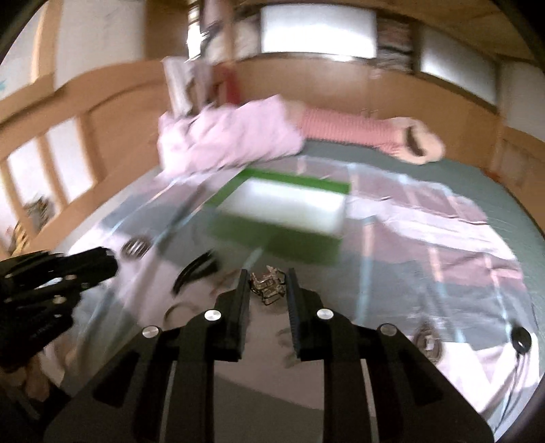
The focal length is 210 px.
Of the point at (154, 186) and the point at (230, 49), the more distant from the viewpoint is the point at (230, 49).
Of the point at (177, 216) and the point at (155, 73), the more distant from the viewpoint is the point at (155, 73).
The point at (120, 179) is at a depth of 568 mm.
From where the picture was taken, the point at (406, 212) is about 496 mm away.
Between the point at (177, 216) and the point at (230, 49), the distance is 1172 mm.
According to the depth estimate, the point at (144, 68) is 497 mm from the camera.
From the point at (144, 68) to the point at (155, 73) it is 67 mm.
